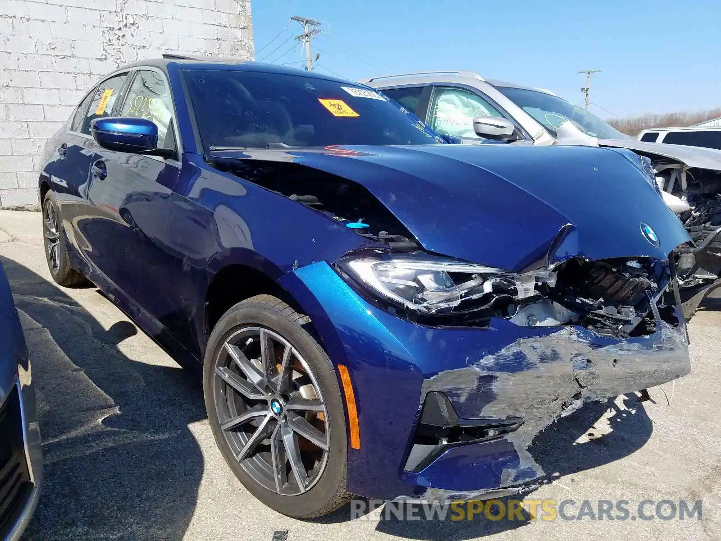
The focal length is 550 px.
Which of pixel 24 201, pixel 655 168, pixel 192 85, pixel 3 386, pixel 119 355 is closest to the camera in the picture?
pixel 3 386

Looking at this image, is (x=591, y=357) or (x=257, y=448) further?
(x=257, y=448)

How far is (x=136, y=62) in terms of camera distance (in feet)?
11.1

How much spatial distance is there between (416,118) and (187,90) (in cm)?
147

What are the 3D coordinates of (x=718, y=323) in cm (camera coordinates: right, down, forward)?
(282, 41, 434)

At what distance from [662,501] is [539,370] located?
100 centimetres

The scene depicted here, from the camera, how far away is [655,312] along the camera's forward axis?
2.03 meters

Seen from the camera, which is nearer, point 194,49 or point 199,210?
point 199,210

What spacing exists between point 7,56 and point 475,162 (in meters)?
7.85

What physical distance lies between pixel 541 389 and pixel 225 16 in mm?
9404

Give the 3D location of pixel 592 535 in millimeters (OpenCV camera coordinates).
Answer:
(802, 918, 1909)

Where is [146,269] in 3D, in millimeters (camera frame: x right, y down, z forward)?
(-1022, -3, 2631)

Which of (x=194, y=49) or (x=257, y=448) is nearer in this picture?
(x=257, y=448)

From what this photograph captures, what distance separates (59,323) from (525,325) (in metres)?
3.20

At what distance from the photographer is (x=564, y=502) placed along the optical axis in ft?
6.81

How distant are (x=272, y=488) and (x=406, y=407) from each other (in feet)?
2.32

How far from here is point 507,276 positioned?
1.67 m

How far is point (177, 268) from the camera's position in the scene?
231cm

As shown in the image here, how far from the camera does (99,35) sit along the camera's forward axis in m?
8.19

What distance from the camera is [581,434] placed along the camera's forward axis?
2.54 m

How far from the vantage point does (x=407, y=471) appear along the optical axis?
1.59 m

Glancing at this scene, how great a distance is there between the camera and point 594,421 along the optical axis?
2646mm

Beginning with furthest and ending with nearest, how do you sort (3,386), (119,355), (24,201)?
(24,201)
(119,355)
(3,386)
